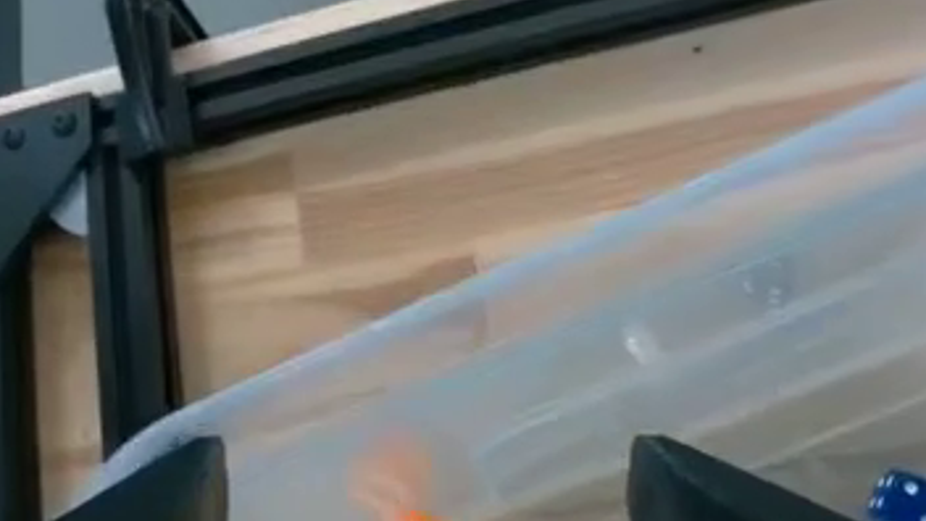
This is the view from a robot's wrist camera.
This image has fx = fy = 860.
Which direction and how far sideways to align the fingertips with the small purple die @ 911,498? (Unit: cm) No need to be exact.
right by 13 centimeters
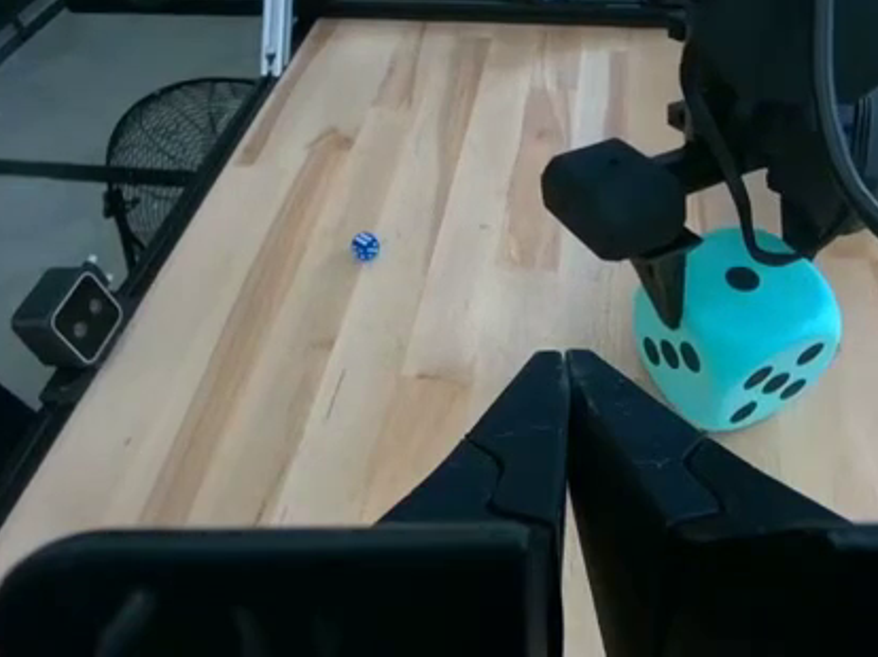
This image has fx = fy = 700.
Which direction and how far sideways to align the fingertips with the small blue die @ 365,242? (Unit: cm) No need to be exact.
left by 11 centimeters
